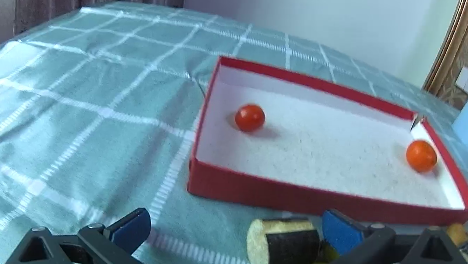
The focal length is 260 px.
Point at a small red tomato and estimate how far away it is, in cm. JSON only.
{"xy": [250, 117], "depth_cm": 24.4}
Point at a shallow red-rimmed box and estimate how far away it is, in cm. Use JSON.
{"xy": [330, 145], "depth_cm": 27.2}
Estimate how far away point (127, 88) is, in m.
0.27
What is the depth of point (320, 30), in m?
1.05
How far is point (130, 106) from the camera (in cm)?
24.6
